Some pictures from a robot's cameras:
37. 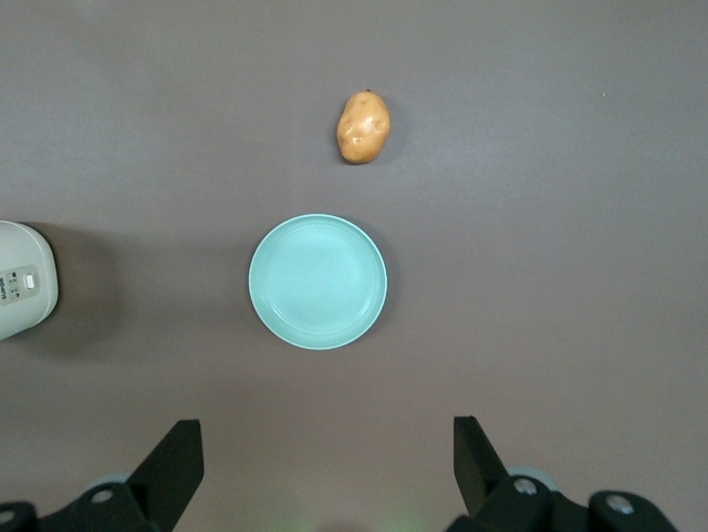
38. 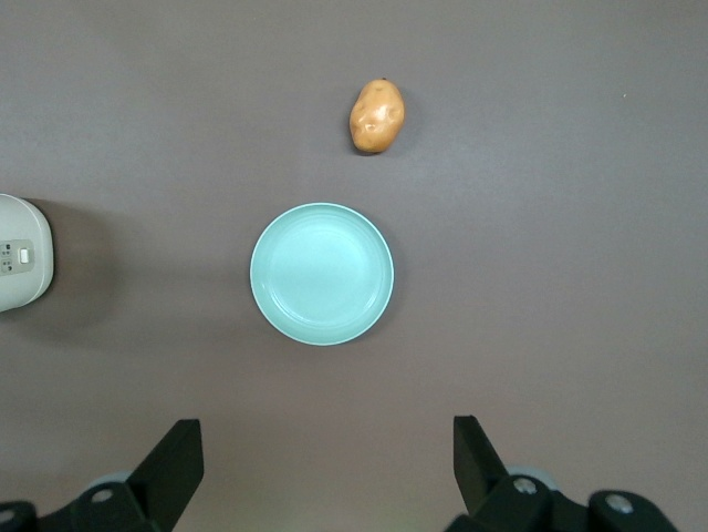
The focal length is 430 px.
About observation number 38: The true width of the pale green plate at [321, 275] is 7.9 inches.
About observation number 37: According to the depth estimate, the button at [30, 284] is 22.4 inches from the camera.
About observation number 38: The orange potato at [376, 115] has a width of 2.7 inches.
